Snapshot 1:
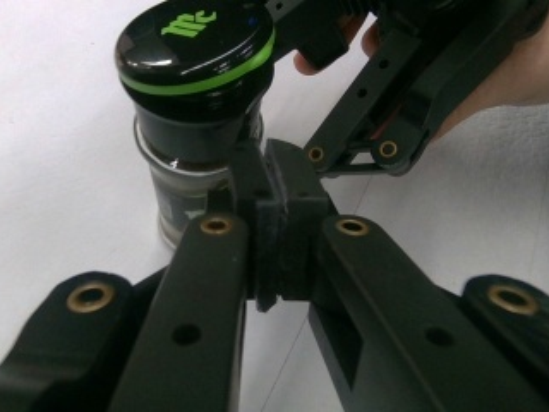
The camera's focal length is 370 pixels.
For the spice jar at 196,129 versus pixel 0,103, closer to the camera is the spice jar at 196,129.
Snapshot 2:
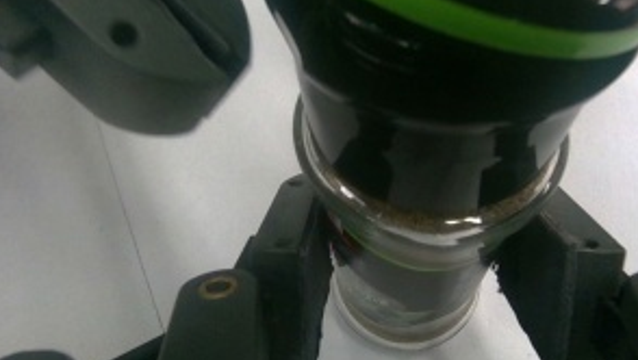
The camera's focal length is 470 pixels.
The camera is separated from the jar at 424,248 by 6.4 cm.
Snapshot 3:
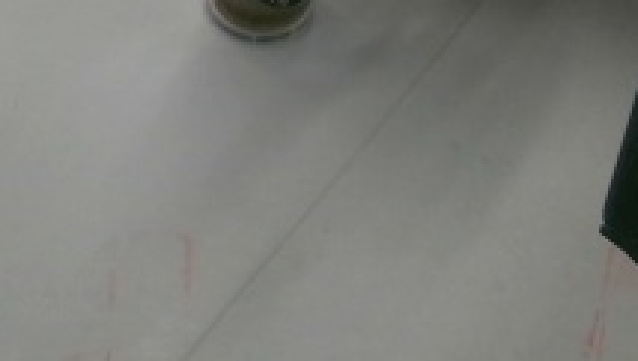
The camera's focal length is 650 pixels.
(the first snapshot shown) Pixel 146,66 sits 8.4 cm from the camera.
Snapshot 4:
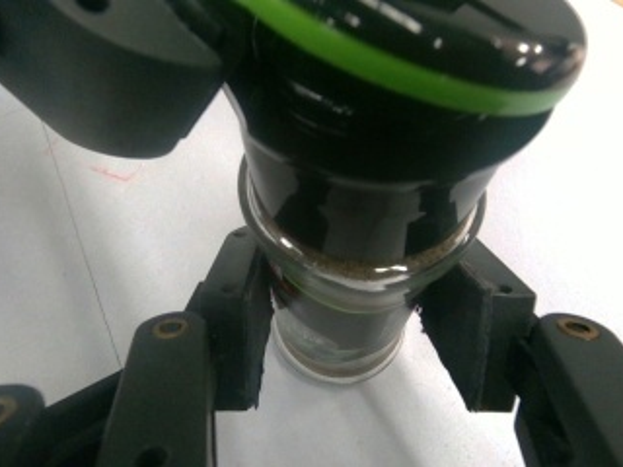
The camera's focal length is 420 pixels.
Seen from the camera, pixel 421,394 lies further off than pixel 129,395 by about 7.6 cm.
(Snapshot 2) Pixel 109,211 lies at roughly 16.1 cm from the camera.
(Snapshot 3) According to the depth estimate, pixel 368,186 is 22.1 cm from the camera.
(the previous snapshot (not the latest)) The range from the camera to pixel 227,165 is 21.5 cm.
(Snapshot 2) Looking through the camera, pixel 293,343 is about 7.0 cm away.
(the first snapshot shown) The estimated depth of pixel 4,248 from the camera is 16.5 cm.
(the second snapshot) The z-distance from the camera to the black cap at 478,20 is 3.8 cm.
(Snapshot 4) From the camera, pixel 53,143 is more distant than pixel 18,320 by 4.0 cm.
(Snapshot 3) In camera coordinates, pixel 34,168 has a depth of 20.2 cm.
